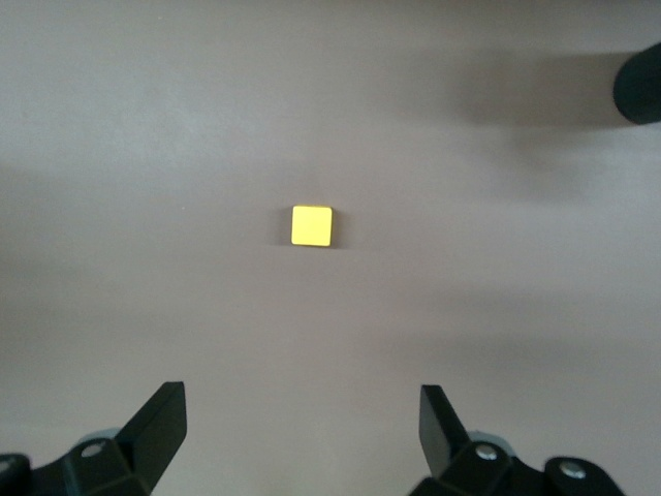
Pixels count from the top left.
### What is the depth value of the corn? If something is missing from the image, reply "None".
None

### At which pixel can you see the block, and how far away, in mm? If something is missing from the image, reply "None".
(312, 224), 514 millimetres

